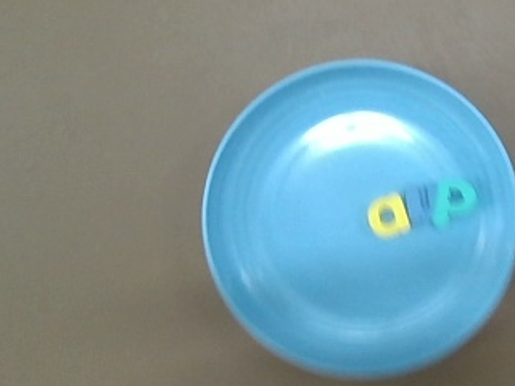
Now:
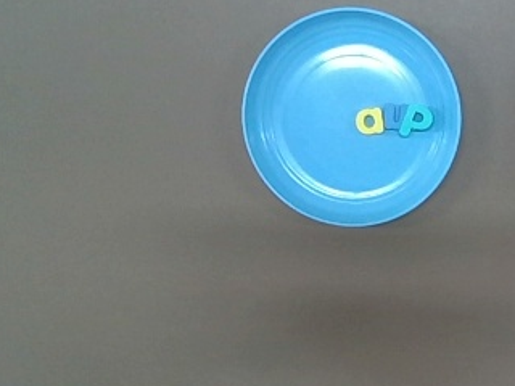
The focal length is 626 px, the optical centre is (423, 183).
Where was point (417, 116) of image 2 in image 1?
[454, 195]
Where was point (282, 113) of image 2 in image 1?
[261, 230]
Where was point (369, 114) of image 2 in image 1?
[385, 207]
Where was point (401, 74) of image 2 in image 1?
[418, 141]
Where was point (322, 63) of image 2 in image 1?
[305, 148]
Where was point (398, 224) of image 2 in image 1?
[455, 350]
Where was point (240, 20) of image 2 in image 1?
[179, 112]
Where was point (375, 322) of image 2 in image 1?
out of view
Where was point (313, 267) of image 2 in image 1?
out of view
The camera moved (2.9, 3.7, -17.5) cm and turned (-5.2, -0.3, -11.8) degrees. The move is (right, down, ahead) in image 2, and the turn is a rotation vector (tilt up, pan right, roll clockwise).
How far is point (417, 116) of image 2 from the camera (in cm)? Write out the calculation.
In image 1: (454, 195)
Lens distortion: small
Corrected for the turn = (454, 195) rotated by (5.2, 0.3, 11.8) degrees = (460, 145)
Parallax in x = 460 − 417 = 43 px
Pixels from centre = 460 − 423 = 37 px
Depth = (focal length × move right − pixels from centre × move ahead) ÷ parallax = (626 × 2.9 − 37 × (-17.5)) ÷ 43 = (1815.4 − (-647.5)) ÷ 43 = 2462.9 ÷ 43 = 57.3 cm
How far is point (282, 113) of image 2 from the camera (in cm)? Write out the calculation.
In image 1: (261, 230)
Lens distortion: small
Corrected for the turn = (261, 230) rotated by (5.2, 0.3, 11.8) degrees = (264, 140)
Parallax in y = 140 − 113 = 27 px
Pixels from centre = 140 − 183 = -43 px
Depth = (focal length × move down − pixels from centre × move ahead) ÷ parallax = (626 × 3.7 − (-43) × (-17.5)) ÷ 27 = (2316.2 − 752.5) ÷ 27 = 1563.7 ÷ 27 = 57.9 cm
